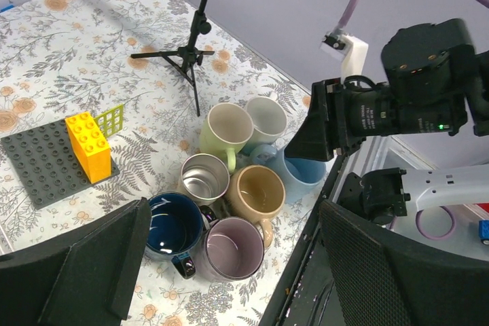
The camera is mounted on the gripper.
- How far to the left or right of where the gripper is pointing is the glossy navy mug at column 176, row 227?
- 9.5 cm left
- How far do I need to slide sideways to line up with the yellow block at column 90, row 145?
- 19.0 cm left
